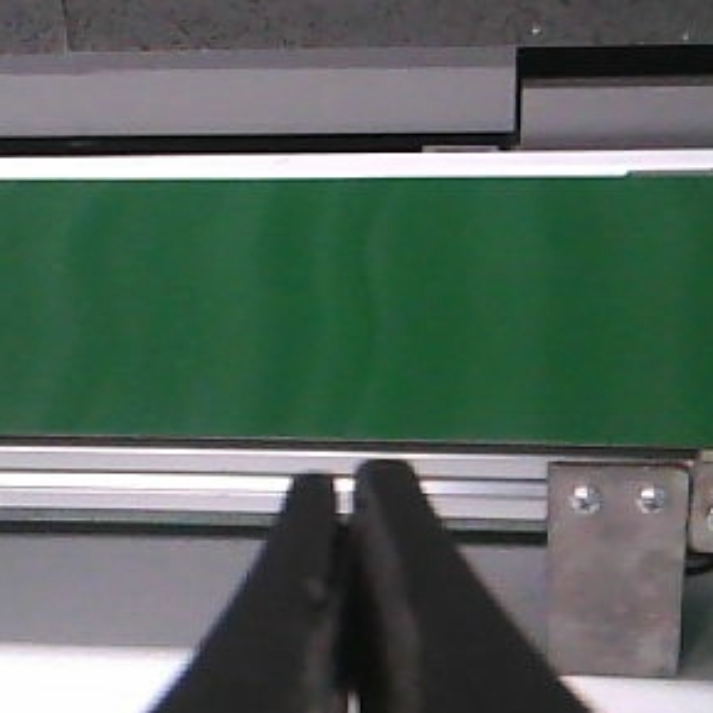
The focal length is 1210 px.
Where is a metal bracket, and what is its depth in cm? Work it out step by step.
Location: (613, 514)
Edges: (548, 568), (684, 568)
Size in the image = 684 - 548 = 136 px
True size: about 3.3 cm
Depth = focal length * true size / size in the image = 1210 * 3.3 / 136 = 29.4 cm
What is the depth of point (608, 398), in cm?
30.9
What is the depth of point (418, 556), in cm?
9.3
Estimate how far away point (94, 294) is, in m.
0.370
